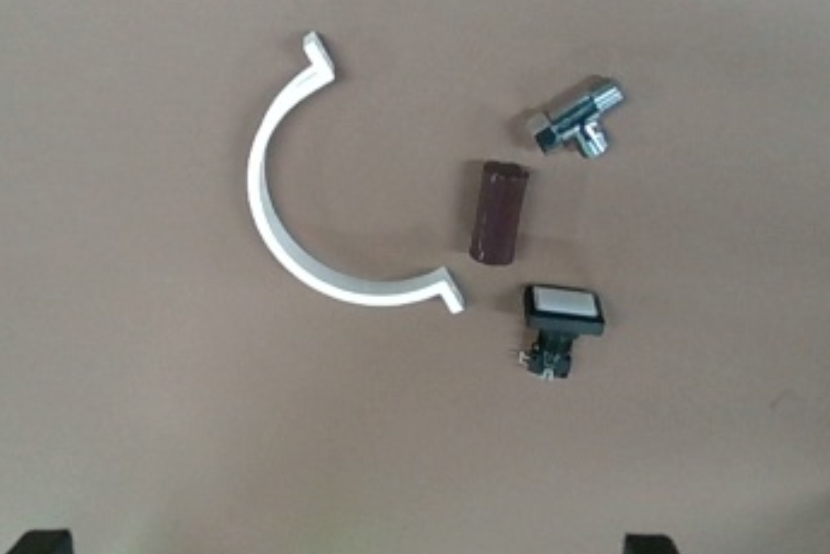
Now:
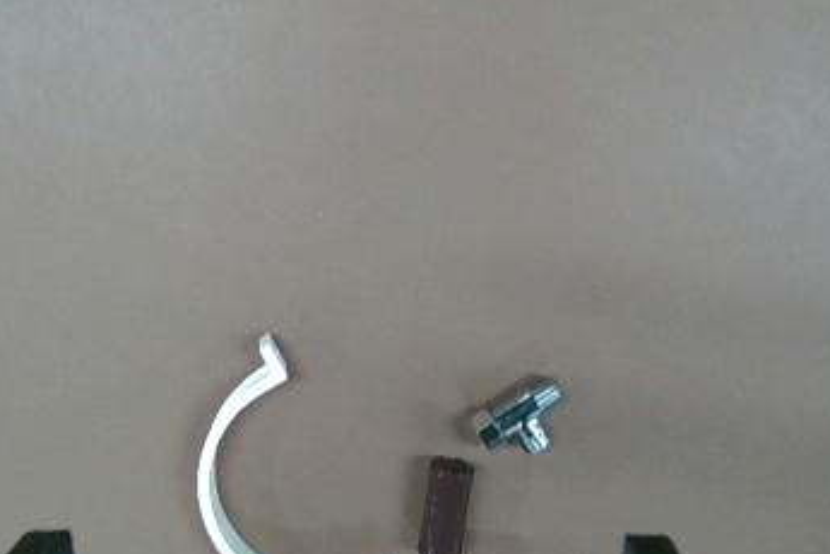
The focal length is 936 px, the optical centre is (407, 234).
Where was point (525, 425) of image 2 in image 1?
[583, 128]
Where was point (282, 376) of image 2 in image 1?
[329, 77]
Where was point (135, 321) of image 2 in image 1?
[175, 19]
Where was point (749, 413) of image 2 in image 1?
[825, 118]
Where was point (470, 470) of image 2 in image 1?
[524, 175]
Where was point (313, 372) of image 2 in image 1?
[362, 71]
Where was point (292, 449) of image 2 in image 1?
[341, 151]
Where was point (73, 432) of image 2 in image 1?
[121, 134]
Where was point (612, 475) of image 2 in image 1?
[672, 182]
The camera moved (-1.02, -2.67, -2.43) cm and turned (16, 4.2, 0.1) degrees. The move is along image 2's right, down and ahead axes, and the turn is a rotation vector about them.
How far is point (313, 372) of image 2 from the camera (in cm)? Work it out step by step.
In image 1: (362, 71)
Lens distortion: small
Corrected for the turn = (362, 71) rotated by (-16, -4.2, -0.1) degrees = (293, 334)
Disparity in y = 334 - 372 = -38 px
Pixels from centre = 334 - 234 = 100 px
Depth = (focal length × move down - pixels from centre × move ahead) / disparity = (936 × (-2.67) - 100 × (-2.43)) / (-38) = (-2499.12 - (-243)) / (-38) = -2256.12 / (-38) = 59.4 cm
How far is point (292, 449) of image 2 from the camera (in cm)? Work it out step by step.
In image 1: (341, 151)
Lens distortion: small
Corrected for the turn = (341, 151) rotated by (-16, -4.2, -0.1) degrees = (270, 415)
Disparity in y = 415 - 449 = -34 px
Pixels from centre = 415 - 234 = 181 px
Depth = (focal length × move down - pixels from centre × move ahead) / disparity = (936 × (-2.67) - 181 × (-2.43)) / (-34) = (-2499.12 - (-439.83)) / (-34) = -2059.29 / (-34) = 60.6 cm
